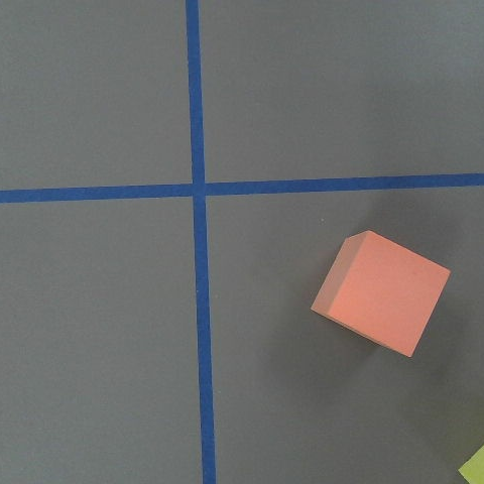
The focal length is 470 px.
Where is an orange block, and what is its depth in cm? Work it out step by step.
Pixel: (381, 289)
Edges: (360, 334), (403, 247)
Span in the image = √((403 − 360)² + (334 − 247)²) = 97 px
Real span ≈ 6.3 cm
Depth = focal length × real span ÷ span in the image = 470 × 6.3 ÷ 97 = 30.5 cm
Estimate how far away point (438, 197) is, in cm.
36.9
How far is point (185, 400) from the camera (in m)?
0.355
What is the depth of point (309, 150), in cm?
37.0
